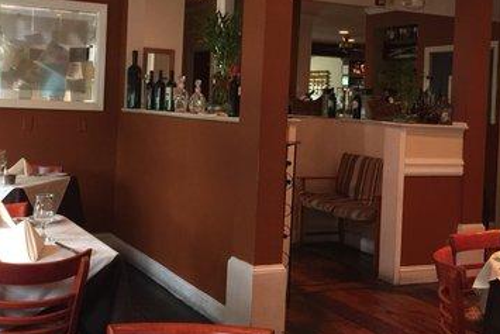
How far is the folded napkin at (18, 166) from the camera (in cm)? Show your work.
Edges: (6, 171), (29, 171)
Physical size ≈ 17.4 cm
Size in pixels = 29 - 6 = 23 px
Focal length ≈ 630 px
Distance = focal length · physical size / size in pixels = 630 · 17.4 / 23 = 476.6 cm
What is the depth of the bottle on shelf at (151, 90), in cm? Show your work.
Edges: (150, 70), (152, 110)
Physical size ≈ 35.0 cm
Size in pixels = √((152 - 150)² + (110 - 70)²) = 40 px
Distance = focal length · physical size / size in pixels = 630 · 35.0 / 40 = 551.2 cm
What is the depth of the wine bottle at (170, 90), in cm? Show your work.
Edges: (171, 70), (169, 111)
Physical size ≈ 34.7 cm
Size in pixels = √((171 - 169)² + (111 - 70)²) = 41 px
Distance = focal length · physical size / size in pixels = 630 · 34.7 / 41 = 533.2 cm
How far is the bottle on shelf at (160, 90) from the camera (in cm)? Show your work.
Edges: (160, 70), (161, 110)
Physical size ≈ 34.6 cm
Size in pixels = √((161 - 160)² + (110 - 70)²) = 40 px
Distance = focal length · physical size / size in pixels = 630 · 34.6 / 40 = 545.0 cm
